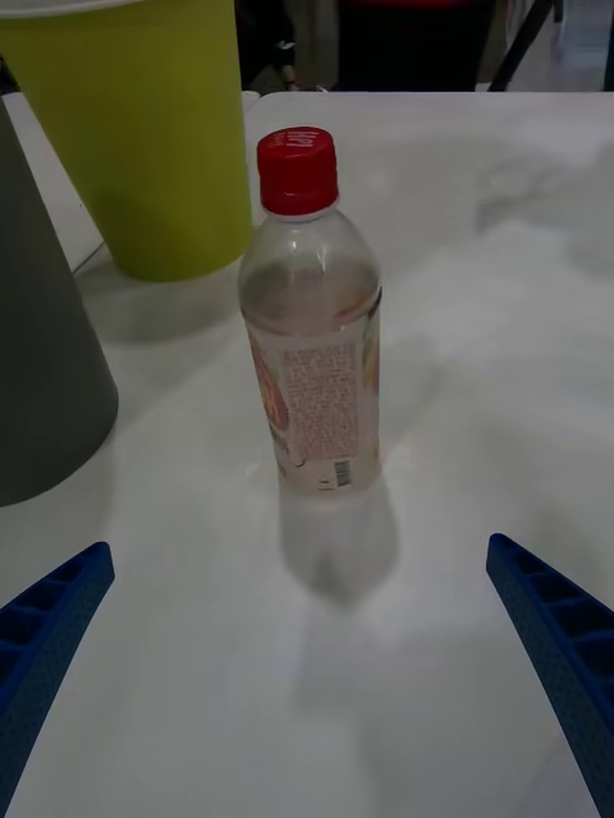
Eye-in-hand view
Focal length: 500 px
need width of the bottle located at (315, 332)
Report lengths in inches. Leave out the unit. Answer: 2.5
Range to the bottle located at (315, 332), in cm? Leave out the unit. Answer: 21.9
